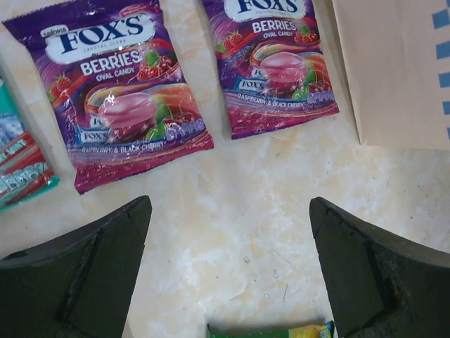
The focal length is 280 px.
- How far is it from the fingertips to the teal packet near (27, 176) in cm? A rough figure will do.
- ~20 centimeters.
